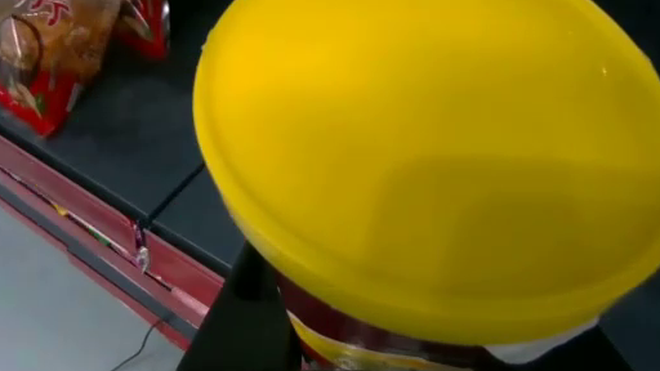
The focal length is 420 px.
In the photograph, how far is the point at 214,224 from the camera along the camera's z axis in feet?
1.127

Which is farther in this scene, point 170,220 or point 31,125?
point 31,125

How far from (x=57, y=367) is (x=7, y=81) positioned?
42.72 inches

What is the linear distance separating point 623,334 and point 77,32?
529 millimetres

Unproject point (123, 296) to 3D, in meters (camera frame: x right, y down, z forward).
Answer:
(-0.584, 0.317, 1.218)

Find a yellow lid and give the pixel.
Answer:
(444, 138)

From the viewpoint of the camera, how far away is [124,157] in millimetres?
402

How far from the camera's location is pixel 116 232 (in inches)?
14.55

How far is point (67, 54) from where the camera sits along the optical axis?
432mm

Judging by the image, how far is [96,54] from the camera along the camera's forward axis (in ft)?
1.489

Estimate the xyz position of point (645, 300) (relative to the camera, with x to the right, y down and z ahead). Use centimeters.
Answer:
(21.5, 7.9, 28.0)

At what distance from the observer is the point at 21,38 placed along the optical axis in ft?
1.345

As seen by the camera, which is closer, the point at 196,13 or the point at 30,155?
the point at 30,155

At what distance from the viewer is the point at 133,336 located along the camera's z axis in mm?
1219

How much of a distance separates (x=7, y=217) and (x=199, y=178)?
1.505 metres

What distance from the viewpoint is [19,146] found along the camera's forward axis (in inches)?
17.21

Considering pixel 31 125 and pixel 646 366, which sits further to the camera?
pixel 31 125

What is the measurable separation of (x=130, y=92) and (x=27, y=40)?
0.312 feet
